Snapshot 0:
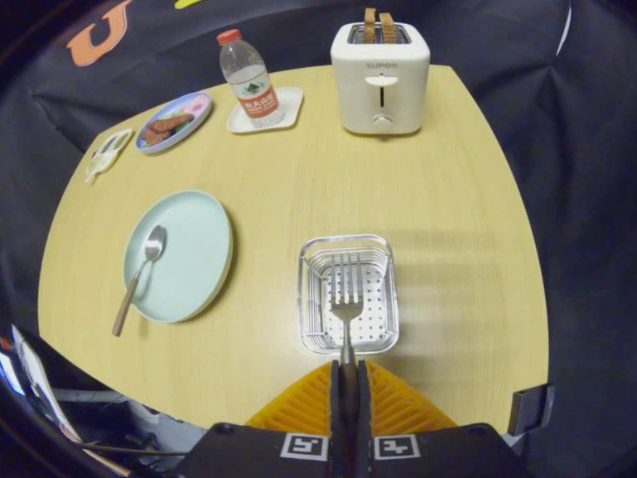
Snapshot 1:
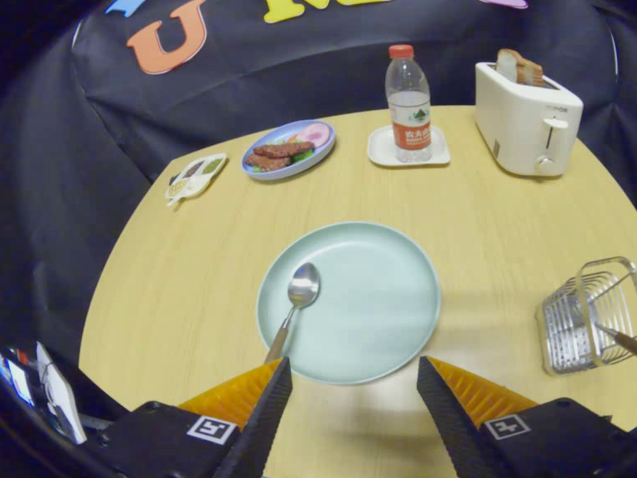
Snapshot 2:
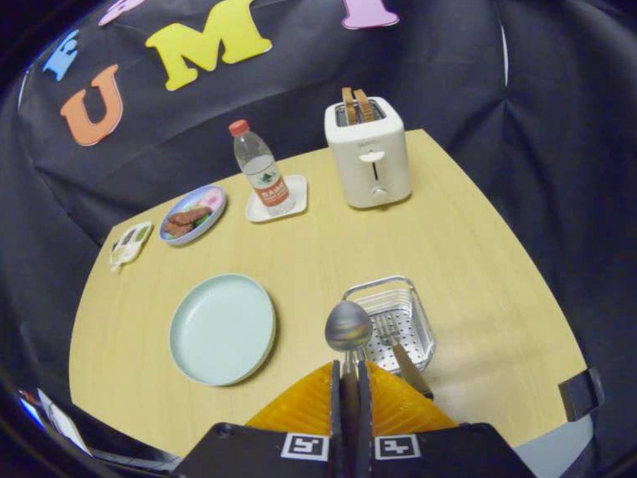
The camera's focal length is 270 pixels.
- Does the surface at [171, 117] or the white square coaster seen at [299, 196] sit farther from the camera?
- The surface at [171, 117], I'd say.
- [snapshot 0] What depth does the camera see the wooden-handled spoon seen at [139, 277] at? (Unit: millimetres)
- The depth is 351 mm.
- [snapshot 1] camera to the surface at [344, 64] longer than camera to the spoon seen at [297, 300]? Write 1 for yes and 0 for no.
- 1
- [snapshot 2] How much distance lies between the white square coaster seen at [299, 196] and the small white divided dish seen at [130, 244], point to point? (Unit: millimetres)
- It's about 556 mm.
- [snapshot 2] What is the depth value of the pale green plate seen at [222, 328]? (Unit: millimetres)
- Depth: 393 mm.
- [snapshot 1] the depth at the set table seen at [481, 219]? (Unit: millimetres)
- 315 mm, roughly.
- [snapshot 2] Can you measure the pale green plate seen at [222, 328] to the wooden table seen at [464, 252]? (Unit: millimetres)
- Around 409 mm.
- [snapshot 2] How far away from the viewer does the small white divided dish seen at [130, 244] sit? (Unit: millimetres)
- It's roughly 661 mm from the lens.
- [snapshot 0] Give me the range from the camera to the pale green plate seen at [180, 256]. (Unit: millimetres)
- I'd say 356 mm.
